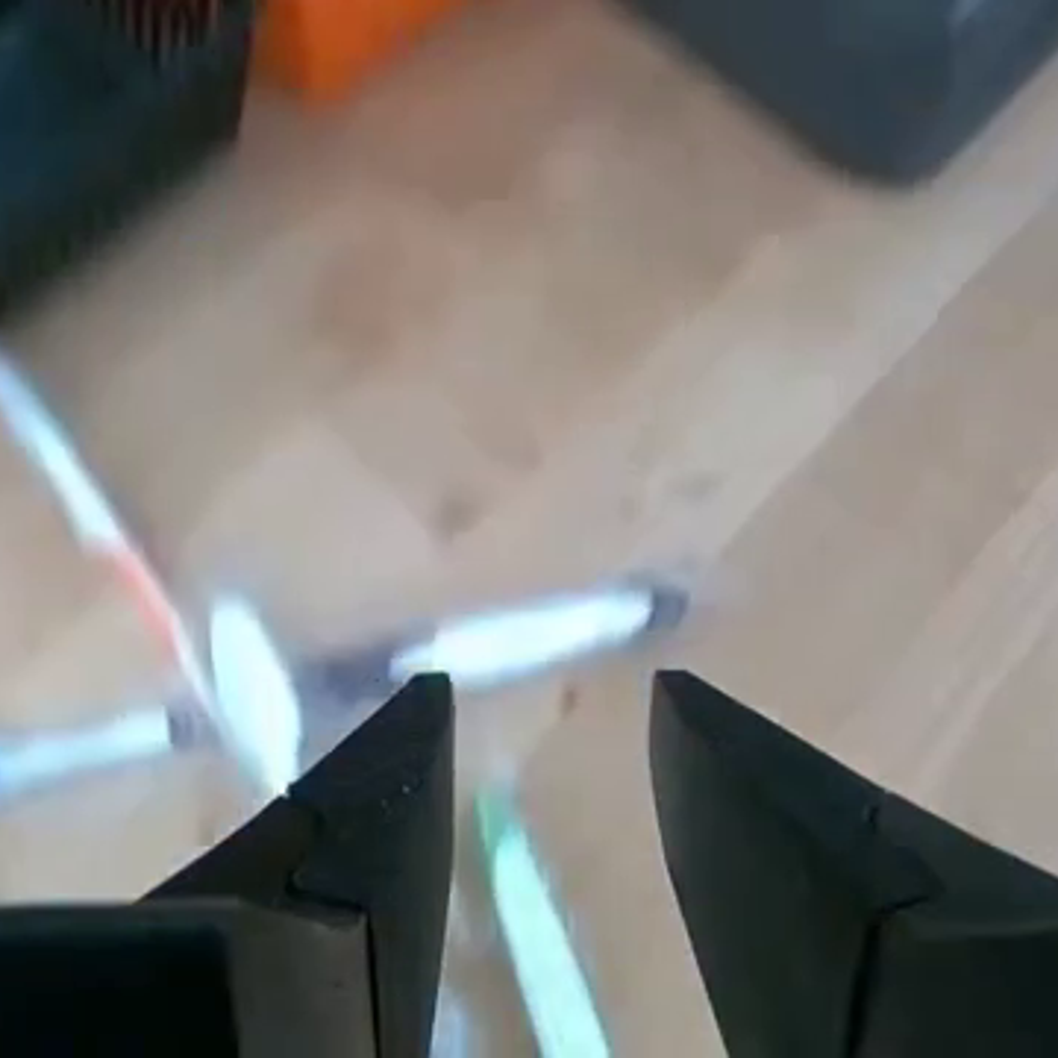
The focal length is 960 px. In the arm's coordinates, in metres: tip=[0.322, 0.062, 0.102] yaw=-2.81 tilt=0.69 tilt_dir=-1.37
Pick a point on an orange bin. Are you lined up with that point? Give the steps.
Orange bin: pixel (336, 63)
Spot straight below the gripper: (450, 785)
Error right in the picture ≈ -0.033 m
Error up in the picture ≈ 0.190 m
Picture right, in the arm's axes = (cos(yaw), sin(yaw)) = (cos(-2.81), sin(-2.81)) = (-0.946, -0.326)
Picture up, in the arm's axes = (-sin(yaw), cos(yaw)) = (0.326, -0.946)
Move = error right × picture right + error up × picture up = -0.033 × (-0.946, -0.326) + 0.190 × (0.326, -0.946) = (0.093, -0.169) m
Goal = tip + move = (0.322, 0.062) + (0.093, -0.169) = (0.415, -0.107) m
Length of the move = √(0.093² + (-0.169)²) = 0.193 m
Lined up (within 0.02 m)? 0.193 ≥ 0.02, so no
